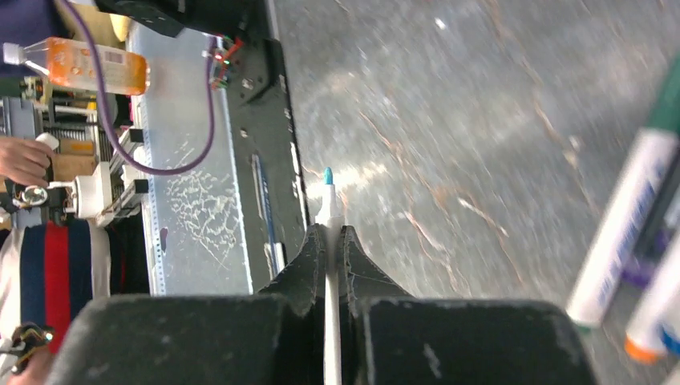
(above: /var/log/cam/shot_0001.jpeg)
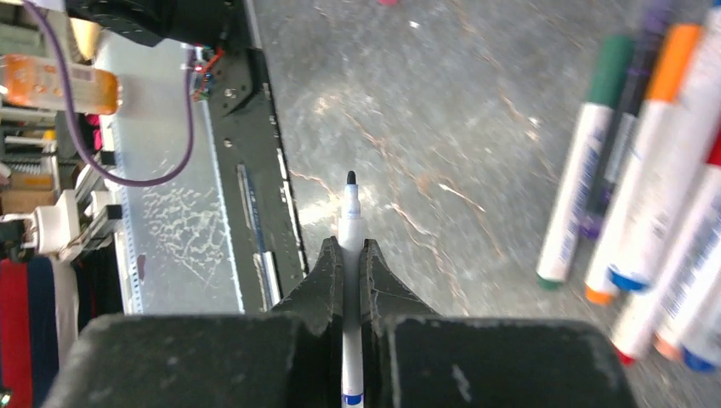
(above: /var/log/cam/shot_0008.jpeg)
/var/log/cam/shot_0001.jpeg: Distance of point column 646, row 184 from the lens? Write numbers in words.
fourteen centimetres
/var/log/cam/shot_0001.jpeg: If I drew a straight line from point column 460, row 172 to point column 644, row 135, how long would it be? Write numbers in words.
nine centimetres
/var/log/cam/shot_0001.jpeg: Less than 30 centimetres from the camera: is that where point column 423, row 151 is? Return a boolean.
true
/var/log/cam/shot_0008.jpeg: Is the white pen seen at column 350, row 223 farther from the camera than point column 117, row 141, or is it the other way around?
point column 117, row 141
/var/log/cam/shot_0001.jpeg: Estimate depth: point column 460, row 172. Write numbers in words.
twenty-one centimetres
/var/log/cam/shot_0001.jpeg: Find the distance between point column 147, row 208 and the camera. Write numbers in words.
seventy-one centimetres
